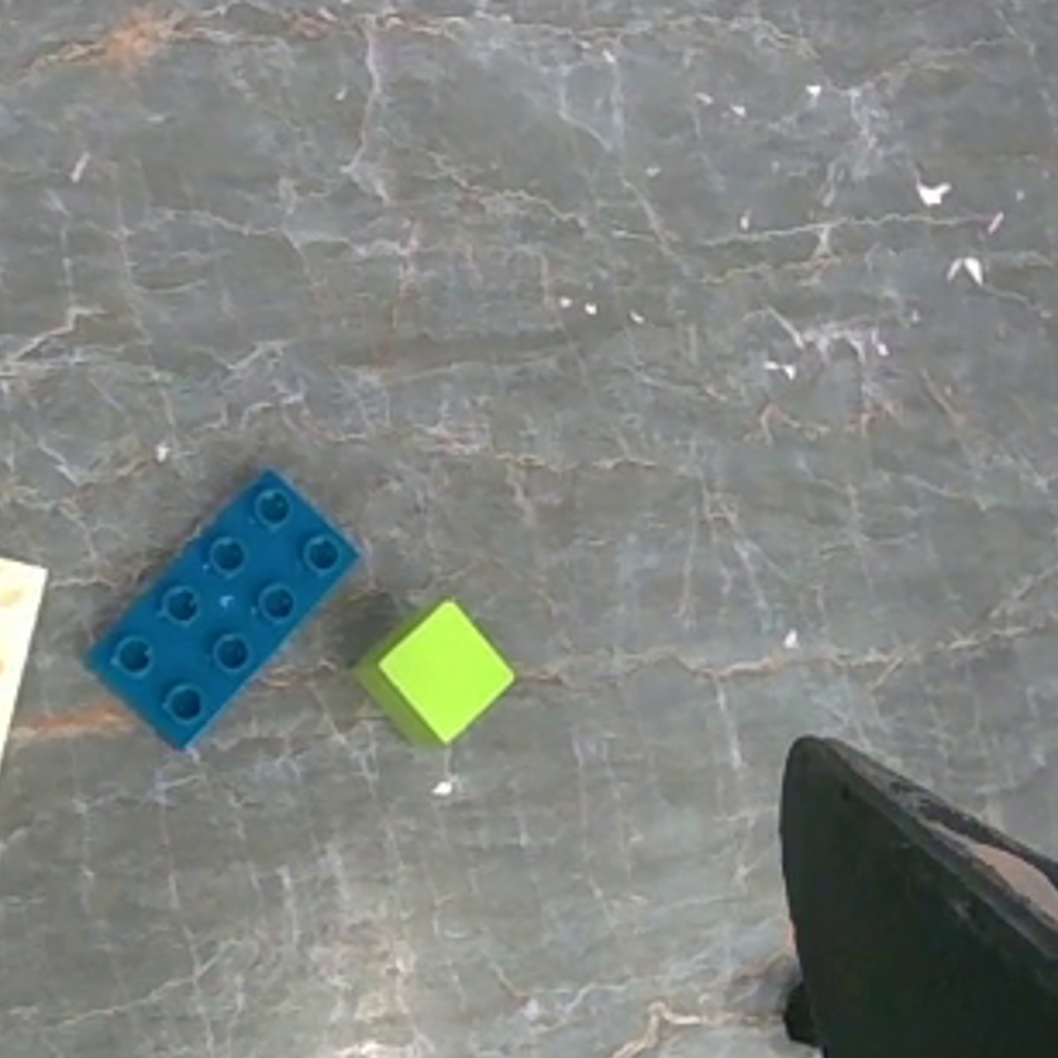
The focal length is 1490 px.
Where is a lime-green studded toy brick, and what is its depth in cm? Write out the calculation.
Position in the image: (435, 673)
Edge pixels: (390, 714), (482, 636)
Size in pixels = √((482 - 390)² + (714 - 636)²) = 121 px
True size ≈ 2.8 cm
Distance from the camera = focal length · true size / size in pixels = 1490 · 2.8 / 121 = 34.5 cm
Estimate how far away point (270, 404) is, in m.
0.367
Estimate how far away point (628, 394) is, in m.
0.395
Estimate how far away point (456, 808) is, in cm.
36.8
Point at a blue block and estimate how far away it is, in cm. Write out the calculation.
Position in the image: (205, 632)
Edge pixels: (133, 706), (314, 512)
Size in pixels = √((314 - 133)² + (706 - 512)²) = 265 px
True size ≈ 6.2 cm
Distance from the camera = focal length · true size / size in pixels = 1490 · 6.2 / 265 = 34.9 cm
